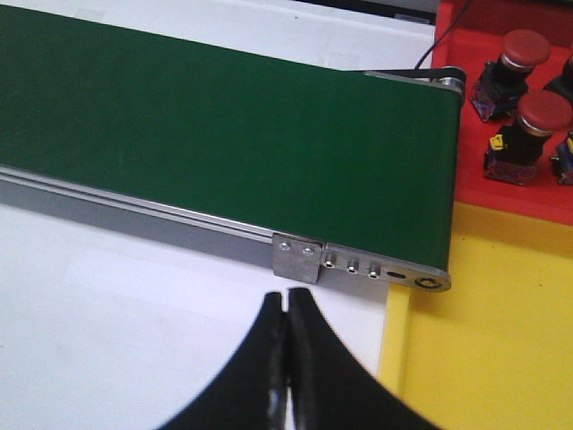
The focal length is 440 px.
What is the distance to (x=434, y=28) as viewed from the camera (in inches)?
18.93

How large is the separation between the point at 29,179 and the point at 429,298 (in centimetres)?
29.7

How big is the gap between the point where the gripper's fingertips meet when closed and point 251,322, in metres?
0.216

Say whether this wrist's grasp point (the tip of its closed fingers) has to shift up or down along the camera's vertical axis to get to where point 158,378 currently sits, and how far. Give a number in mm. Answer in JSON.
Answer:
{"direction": "down", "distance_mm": 87}

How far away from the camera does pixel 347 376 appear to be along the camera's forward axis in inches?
2.92

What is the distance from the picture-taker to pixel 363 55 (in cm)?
45.8

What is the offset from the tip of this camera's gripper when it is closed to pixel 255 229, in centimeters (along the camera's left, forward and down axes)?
(2.1, 16.9, -1.6)

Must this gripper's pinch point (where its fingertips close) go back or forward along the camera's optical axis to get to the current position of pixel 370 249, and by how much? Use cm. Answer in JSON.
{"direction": "forward", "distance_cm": 16.0}

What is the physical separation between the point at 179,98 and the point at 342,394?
0.301 m

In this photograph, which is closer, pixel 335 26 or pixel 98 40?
pixel 98 40

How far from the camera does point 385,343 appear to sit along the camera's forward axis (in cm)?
28.7

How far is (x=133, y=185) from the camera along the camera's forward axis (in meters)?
0.297

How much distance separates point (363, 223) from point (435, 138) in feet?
0.296

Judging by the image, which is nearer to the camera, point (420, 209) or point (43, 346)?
point (420, 209)

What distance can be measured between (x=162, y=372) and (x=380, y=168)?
0.676 feet

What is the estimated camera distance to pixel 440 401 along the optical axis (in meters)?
0.296

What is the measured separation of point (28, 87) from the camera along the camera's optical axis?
339 mm

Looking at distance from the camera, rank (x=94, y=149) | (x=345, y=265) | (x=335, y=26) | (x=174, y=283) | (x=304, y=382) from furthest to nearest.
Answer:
(x=335, y=26), (x=174, y=283), (x=94, y=149), (x=345, y=265), (x=304, y=382)

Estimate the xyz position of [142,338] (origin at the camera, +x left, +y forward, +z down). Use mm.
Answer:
(101, 317, 95)

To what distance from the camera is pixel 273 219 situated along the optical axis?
0.286 meters

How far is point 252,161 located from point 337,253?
0.088 meters

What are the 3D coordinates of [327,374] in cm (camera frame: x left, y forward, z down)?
(-0.7, 7.5, 2.9)

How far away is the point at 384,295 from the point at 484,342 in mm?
75

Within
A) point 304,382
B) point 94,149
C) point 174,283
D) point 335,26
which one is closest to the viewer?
point 304,382

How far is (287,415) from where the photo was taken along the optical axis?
0.772 ft

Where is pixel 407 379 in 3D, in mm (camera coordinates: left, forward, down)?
(-85, 303, 119)

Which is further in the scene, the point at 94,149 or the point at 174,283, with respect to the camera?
the point at 174,283
